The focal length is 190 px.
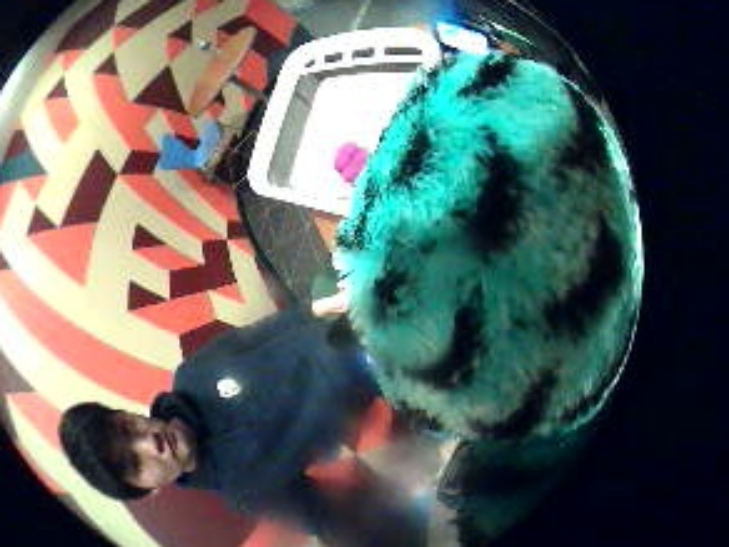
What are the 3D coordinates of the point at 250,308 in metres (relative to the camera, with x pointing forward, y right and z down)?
(1.228, -0.802, 0.271)

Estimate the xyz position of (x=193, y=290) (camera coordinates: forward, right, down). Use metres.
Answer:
(0.925, -1.076, 0.140)

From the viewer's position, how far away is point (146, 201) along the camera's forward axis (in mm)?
779

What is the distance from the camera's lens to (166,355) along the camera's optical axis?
0.56 m

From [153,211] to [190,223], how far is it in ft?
1.12

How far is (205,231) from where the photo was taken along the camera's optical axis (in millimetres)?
1263

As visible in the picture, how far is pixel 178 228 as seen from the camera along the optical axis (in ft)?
3.33

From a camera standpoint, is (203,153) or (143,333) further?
(203,153)

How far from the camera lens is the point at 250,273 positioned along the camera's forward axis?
146.6 cm

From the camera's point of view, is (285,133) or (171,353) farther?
(171,353)

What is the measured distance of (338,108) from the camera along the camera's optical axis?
325 millimetres

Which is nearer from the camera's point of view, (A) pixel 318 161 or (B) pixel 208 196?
(A) pixel 318 161

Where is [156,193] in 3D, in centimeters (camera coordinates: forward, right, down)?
(86.9, -163.1, -63.7)

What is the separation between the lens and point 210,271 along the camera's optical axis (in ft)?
3.72

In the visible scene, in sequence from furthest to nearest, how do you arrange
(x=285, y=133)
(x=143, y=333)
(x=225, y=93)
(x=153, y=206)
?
(x=225, y=93) → (x=153, y=206) → (x=143, y=333) → (x=285, y=133)

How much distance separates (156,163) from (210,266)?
45.02 inches

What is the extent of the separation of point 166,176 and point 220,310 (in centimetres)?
139.4

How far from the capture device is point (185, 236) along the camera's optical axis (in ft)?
3.48

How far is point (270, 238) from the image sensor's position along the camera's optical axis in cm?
171.8

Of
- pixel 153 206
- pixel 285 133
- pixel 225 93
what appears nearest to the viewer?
pixel 285 133

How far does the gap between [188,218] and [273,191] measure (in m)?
1.56

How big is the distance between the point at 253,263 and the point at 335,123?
5.215 feet

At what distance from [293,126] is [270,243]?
1.60m
